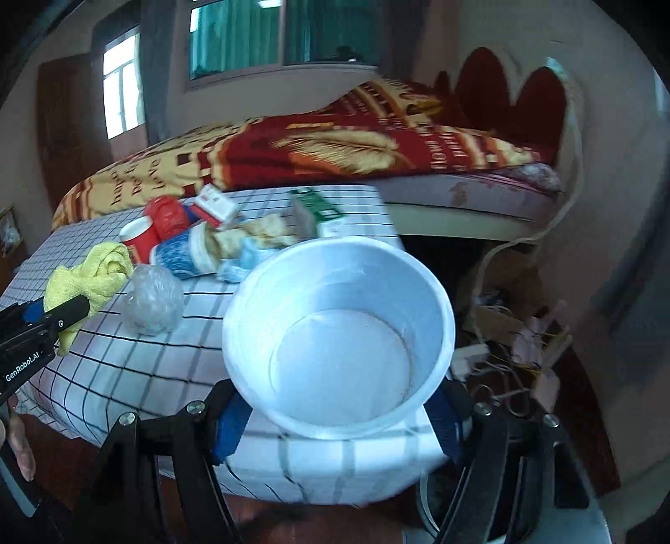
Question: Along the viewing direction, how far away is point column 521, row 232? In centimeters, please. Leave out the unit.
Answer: 71.6

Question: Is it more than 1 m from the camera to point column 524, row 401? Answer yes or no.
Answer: no

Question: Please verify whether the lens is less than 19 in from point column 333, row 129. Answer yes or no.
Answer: no

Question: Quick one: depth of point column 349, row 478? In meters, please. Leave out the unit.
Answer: 0.160

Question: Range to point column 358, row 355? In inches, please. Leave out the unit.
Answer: 4.6

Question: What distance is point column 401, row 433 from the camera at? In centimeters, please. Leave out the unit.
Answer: 16.1

